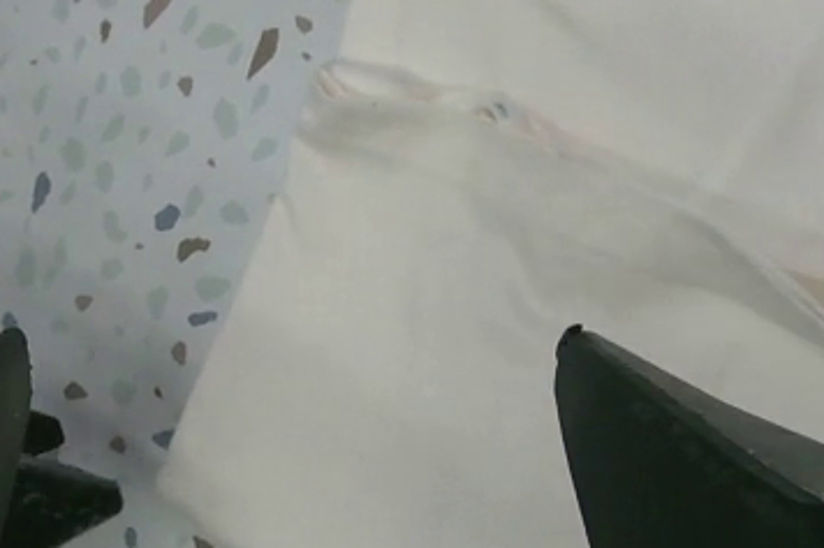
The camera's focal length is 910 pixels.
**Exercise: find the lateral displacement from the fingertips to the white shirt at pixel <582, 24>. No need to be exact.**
11 cm right.

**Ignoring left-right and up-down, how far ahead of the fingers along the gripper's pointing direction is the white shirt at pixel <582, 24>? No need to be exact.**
Approximately 21 cm.

